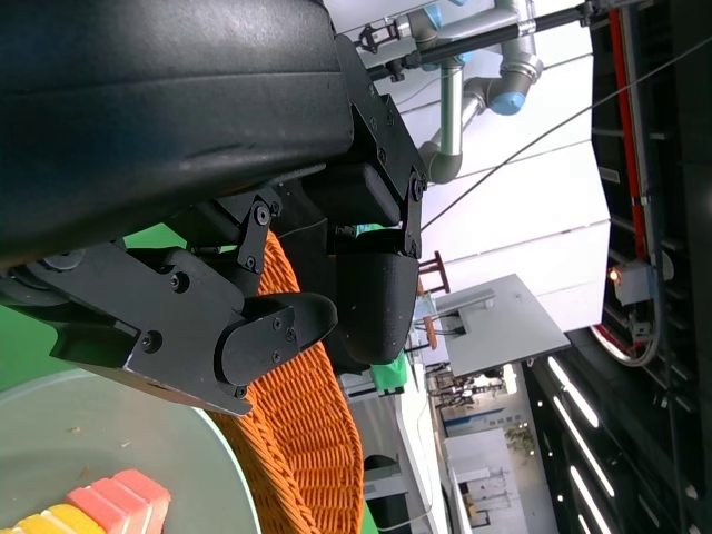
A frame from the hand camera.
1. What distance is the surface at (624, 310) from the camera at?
434.8 cm
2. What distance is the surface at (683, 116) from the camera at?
296.5 cm
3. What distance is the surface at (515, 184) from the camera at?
196.4 cm
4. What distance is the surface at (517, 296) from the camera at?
154.0 cm
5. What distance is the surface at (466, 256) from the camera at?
203.4 cm
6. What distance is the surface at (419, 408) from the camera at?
144.0 cm
